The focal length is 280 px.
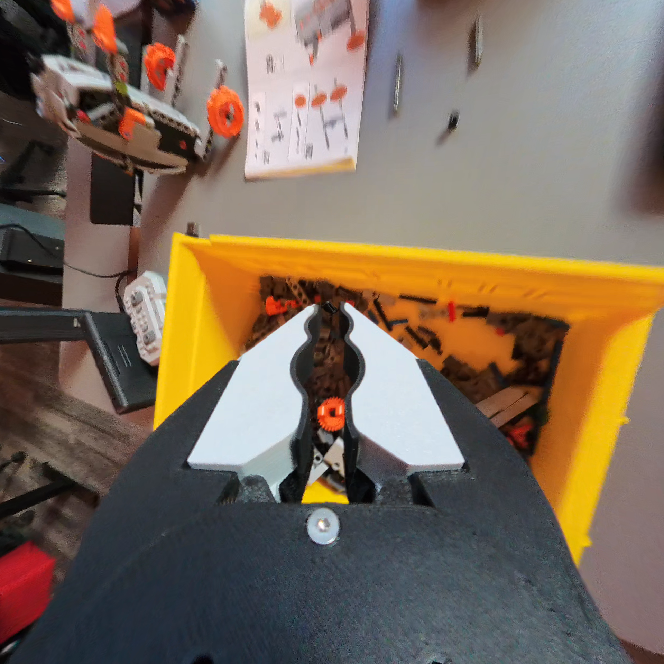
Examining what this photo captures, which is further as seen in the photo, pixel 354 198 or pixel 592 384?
pixel 354 198

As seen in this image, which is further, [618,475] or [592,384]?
[618,475]

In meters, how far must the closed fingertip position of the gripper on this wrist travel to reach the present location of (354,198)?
0.152

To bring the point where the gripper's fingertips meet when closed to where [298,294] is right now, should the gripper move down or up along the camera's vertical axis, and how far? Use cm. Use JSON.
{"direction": "up", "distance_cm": 2.1}

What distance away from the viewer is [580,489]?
161 millimetres

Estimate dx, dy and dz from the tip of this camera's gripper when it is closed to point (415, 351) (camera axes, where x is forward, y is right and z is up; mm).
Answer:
(86, 72, -31)

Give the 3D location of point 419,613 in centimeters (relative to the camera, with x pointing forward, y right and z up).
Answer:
(4.1, 1.3, -4.1)

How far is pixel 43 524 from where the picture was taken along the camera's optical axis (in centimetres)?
189.8

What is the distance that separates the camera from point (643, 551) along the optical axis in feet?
0.619

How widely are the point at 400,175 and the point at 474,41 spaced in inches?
4.12

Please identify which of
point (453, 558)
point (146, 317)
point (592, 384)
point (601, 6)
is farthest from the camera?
point (146, 317)

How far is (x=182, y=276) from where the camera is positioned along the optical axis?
0.213 m

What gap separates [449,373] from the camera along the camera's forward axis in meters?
0.227

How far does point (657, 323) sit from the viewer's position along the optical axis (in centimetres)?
18.1

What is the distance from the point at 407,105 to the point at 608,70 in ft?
0.431

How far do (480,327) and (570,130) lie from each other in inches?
5.80

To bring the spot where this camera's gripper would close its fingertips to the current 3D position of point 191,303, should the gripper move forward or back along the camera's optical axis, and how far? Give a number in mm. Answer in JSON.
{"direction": "forward", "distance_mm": 72}

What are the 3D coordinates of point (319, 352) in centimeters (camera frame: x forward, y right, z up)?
(25.5, -1.2, -1.9)

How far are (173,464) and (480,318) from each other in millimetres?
222

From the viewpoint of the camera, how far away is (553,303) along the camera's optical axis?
0.164 metres

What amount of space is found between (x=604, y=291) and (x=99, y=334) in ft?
1.455

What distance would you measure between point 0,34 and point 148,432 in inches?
74.96

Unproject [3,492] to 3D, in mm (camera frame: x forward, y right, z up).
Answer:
(2089, -2463, -1207)

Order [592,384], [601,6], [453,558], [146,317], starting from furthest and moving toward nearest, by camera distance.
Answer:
[146,317], [601,6], [592,384], [453,558]

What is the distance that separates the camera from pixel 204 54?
0.315 meters

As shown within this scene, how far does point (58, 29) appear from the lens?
143.8cm

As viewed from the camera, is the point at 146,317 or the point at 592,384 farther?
the point at 146,317
